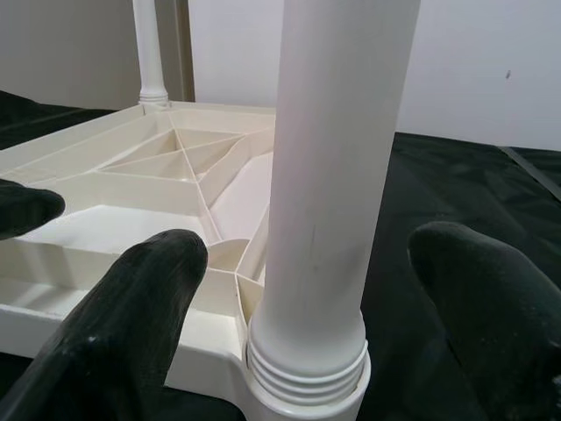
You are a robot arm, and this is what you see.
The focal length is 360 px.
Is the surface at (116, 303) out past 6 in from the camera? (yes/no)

no

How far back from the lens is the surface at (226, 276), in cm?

19.2 cm

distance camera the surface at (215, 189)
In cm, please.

35.9 cm

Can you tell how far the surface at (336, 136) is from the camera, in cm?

10.1 cm

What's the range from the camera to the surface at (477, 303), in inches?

2.8 in

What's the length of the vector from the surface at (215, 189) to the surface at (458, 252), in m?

0.300 m

